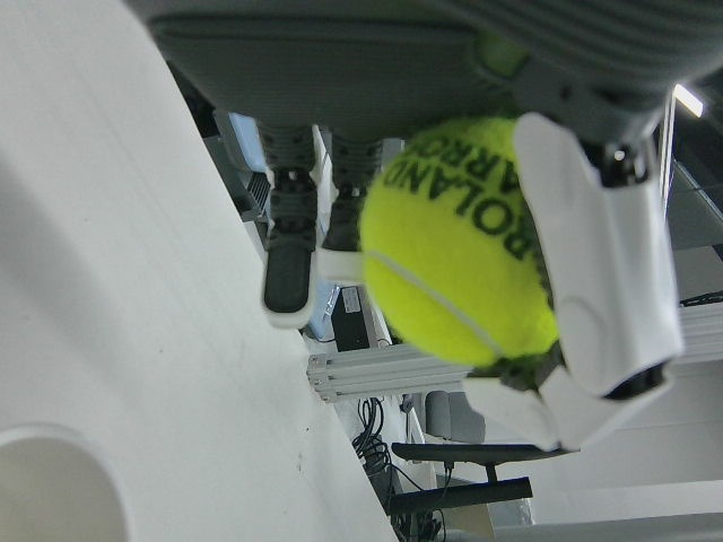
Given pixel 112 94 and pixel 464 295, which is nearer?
pixel 464 295

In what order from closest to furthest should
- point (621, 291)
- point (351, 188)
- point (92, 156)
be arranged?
point (621, 291) → point (351, 188) → point (92, 156)

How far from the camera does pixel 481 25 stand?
68mm

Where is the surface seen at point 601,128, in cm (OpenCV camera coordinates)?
(3.3, -1.9, 7.2)

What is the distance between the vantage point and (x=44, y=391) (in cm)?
28.2

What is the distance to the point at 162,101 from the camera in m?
0.441

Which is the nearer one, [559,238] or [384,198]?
[559,238]

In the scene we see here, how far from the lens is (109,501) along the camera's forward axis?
0.201 metres

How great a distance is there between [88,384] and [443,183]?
0.292 metres

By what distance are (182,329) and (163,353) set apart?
3.2cm

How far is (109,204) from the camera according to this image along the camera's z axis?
1.171ft

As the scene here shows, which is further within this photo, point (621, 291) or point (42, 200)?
point (42, 200)

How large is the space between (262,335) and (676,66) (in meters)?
0.524

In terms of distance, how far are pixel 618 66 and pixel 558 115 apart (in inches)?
0.53

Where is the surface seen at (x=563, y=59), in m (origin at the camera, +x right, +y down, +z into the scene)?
(0.025, -0.026, 0.065)

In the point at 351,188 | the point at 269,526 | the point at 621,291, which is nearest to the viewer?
the point at 621,291

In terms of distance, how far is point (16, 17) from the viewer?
0.304m

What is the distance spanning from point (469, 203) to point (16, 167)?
0.288 meters

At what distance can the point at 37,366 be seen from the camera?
28.0 cm

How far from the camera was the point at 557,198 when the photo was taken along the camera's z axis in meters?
0.080

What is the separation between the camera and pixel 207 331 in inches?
17.75

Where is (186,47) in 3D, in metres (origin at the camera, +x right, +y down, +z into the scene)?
(-0.030, -0.037, 0.088)

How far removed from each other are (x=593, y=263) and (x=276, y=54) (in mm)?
61
